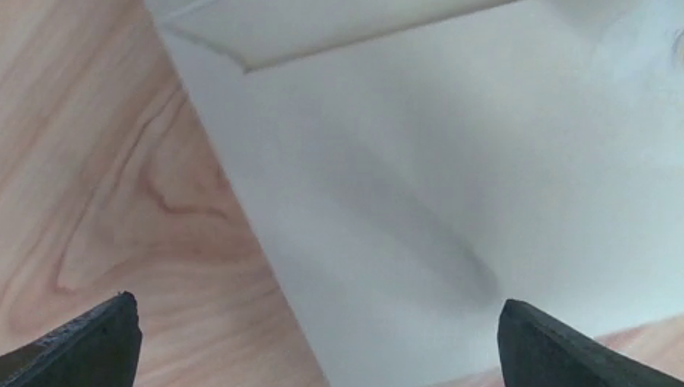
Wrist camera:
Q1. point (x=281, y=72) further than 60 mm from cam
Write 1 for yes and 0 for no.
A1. 1

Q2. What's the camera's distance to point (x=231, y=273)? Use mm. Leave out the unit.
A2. 162

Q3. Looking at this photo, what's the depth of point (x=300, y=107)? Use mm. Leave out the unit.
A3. 146

